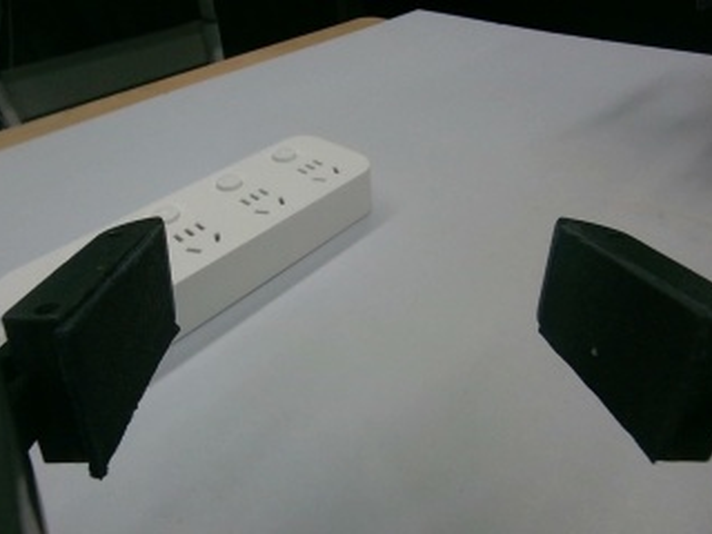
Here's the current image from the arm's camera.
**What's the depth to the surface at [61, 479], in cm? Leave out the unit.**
17.0

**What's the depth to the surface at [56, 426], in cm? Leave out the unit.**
6.9

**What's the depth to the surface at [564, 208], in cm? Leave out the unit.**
30.4

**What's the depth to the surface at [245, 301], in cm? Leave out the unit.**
24.3

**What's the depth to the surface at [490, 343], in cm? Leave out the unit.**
22.0

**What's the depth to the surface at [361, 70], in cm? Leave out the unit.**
51.0

